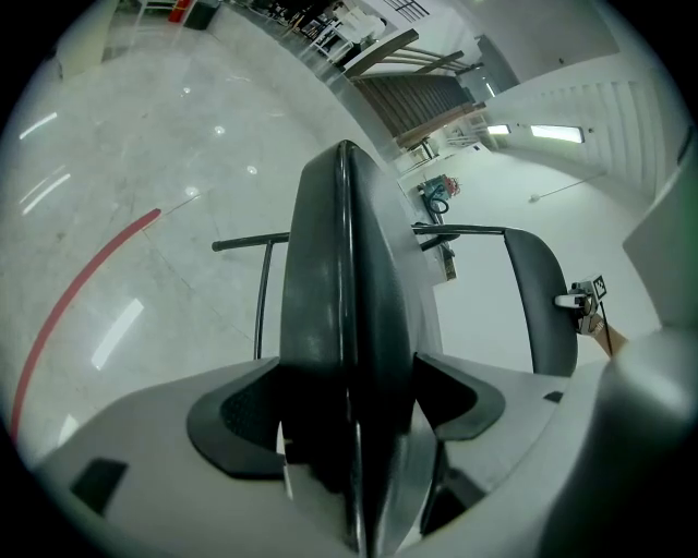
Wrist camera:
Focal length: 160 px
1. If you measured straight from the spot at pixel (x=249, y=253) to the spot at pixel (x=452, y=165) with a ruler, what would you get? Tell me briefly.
Roughly 539.6 cm.
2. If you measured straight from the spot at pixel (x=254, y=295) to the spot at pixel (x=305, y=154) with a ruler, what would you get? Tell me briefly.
Roughly 81.8 cm.
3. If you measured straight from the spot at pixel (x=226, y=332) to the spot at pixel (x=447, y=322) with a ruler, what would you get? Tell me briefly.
Roughly 128.5 cm.
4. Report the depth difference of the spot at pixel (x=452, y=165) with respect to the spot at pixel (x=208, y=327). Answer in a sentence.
It's 337.6 cm farther away.
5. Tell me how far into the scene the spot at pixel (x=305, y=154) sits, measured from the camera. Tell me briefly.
79.2 cm, roughly.
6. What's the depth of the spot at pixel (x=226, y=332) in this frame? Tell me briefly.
Estimated at 36.0 cm.
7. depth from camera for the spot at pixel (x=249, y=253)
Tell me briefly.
About 46.4 cm from the camera.
